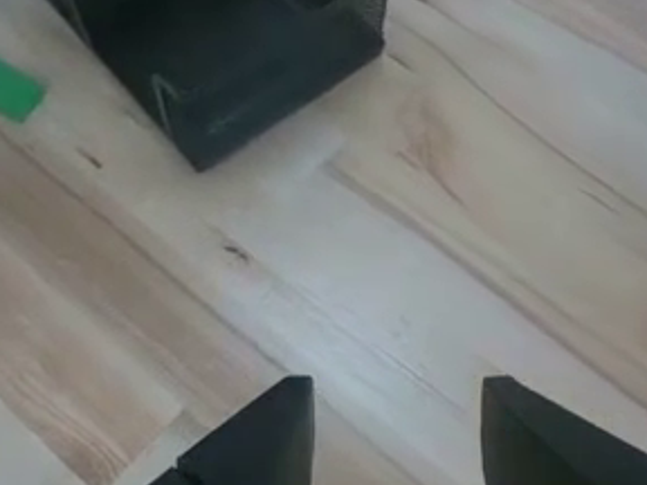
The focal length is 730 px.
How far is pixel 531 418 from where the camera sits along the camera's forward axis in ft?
0.29

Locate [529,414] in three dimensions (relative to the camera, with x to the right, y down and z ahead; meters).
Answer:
(0.025, 0.021, 0.089)

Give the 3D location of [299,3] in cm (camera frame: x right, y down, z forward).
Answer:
(-1.1, -11.2, 34.8)

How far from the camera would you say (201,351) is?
11.10 inches

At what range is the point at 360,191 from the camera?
31.1 cm

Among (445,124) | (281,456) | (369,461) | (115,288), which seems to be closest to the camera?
(281,456)

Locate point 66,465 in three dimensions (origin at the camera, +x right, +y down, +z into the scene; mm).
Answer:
(-94, 82, 264)

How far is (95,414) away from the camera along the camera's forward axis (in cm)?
27.1

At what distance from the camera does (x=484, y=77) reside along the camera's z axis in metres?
0.34

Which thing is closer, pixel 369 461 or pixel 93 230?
pixel 369 461

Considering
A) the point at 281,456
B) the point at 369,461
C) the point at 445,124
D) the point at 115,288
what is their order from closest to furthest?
1. the point at 281,456
2. the point at 369,461
3. the point at 115,288
4. the point at 445,124

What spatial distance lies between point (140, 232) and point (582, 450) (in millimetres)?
249

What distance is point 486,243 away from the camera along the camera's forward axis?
301 millimetres

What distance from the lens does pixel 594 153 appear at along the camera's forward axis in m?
0.32

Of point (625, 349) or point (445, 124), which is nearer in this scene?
point (625, 349)

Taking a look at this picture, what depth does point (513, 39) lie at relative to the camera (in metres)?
0.34

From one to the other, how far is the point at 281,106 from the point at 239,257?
0.223 feet

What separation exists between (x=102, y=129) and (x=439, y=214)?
15.1cm

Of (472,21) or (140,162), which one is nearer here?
(140,162)

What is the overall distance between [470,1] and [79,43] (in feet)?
0.61

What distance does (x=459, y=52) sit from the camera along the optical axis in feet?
1.12

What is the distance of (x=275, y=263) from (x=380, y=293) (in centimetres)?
4.4

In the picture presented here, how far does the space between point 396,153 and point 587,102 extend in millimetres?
91
